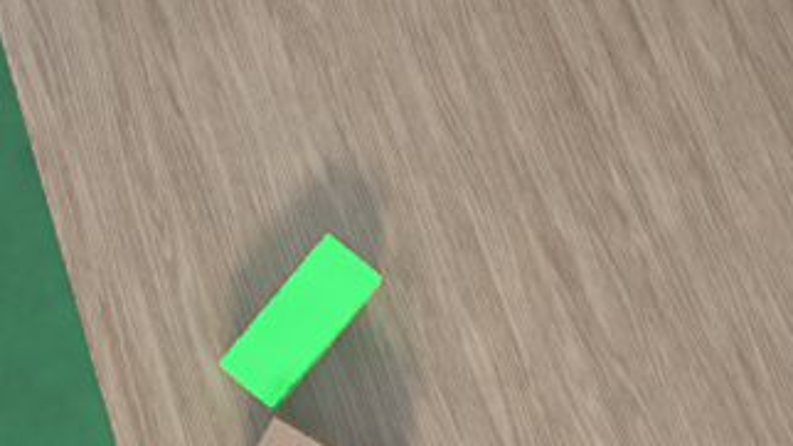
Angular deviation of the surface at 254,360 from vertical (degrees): 90
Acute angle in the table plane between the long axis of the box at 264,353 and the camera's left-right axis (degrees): 51
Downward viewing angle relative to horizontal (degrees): 78
